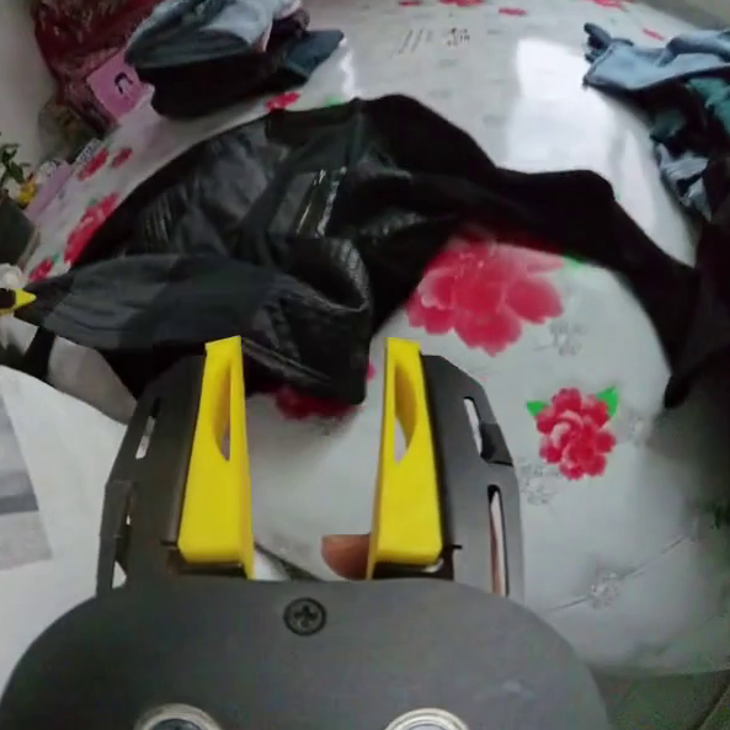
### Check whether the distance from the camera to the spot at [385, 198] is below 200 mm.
No.

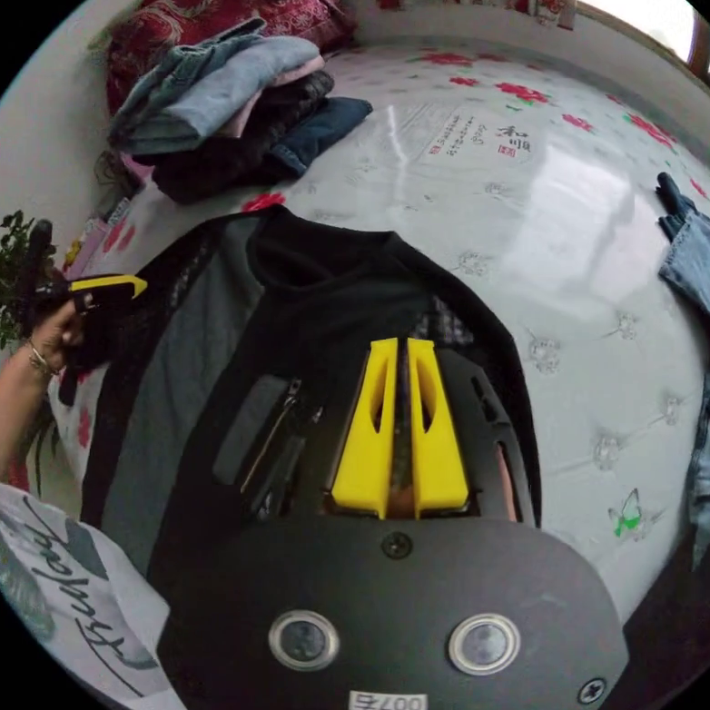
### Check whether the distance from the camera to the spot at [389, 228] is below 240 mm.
No.

